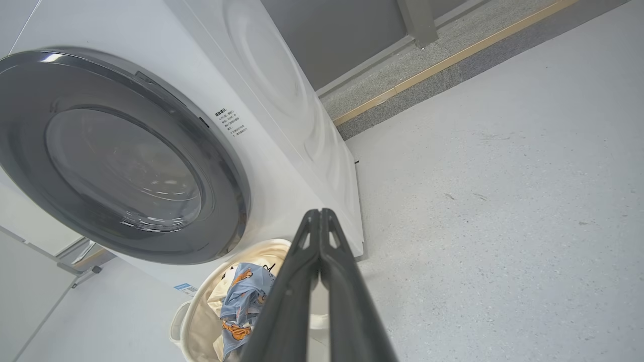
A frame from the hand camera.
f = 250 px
Which one is more distant from the lens: point [157, 273] or point [433, 36]?
=> Of point [157, 273] and point [433, 36], the more remote from the camera is point [433, 36].
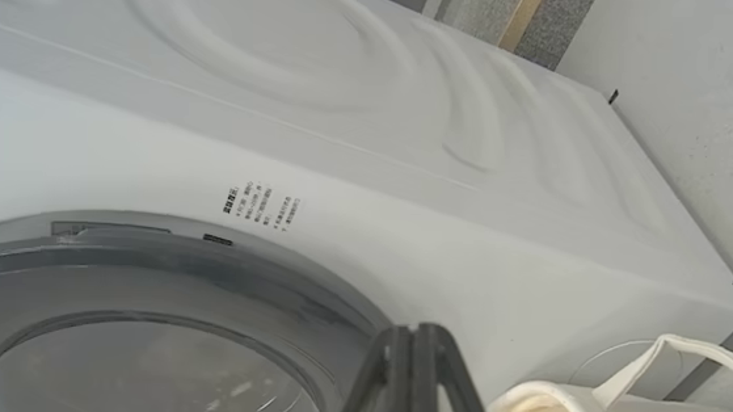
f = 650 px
Which one is more distant from the lens: point [580, 62] or point [219, 381]?
=> Of point [580, 62] and point [219, 381], the more remote from the camera is point [580, 62].
